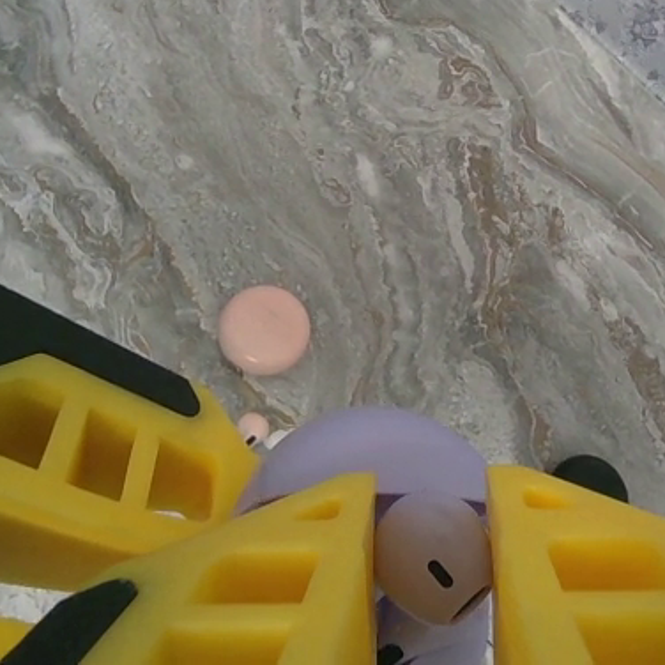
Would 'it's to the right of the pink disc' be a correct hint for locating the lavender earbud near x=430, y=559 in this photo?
Yes
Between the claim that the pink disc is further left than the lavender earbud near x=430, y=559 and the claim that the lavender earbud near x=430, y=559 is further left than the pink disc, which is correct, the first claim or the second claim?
The first claim
